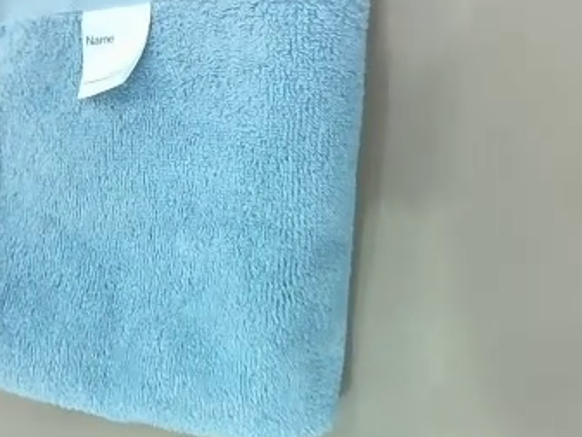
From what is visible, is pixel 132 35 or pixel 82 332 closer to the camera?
pixel 132 35

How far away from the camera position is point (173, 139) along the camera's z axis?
0.219 m

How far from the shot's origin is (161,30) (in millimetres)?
213

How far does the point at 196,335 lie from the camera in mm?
225

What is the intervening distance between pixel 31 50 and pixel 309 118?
0.117 m

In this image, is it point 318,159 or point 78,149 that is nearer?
point 318,159

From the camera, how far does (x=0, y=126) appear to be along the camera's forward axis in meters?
0.244

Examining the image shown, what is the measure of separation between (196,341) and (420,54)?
0.129 meters

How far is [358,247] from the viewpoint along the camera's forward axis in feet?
0.732

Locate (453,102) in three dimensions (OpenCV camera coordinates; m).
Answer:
(0.055, -0.040, 0.206)

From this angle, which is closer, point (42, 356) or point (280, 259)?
point (280, 259)

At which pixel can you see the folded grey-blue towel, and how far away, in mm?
(164, 206), 225 mm

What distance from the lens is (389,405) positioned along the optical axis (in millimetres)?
229

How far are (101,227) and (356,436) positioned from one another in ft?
0.424

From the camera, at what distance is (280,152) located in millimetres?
207

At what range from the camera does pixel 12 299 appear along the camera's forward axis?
24.6 cm

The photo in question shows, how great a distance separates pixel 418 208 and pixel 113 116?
0.381 feet

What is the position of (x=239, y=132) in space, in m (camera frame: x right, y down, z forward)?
(-0.017, -0.029, 0.209)
